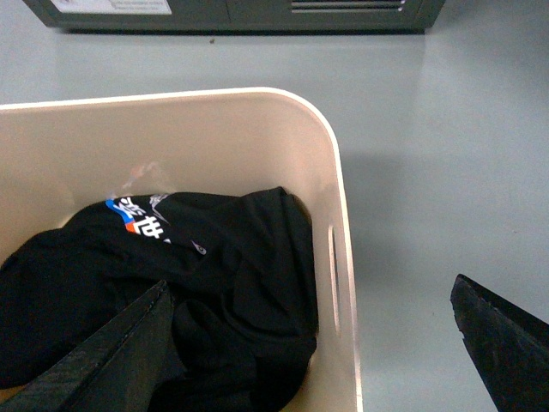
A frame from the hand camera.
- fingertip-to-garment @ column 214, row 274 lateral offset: left by 7.5 cm
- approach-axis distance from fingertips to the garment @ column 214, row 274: 21.5 cm
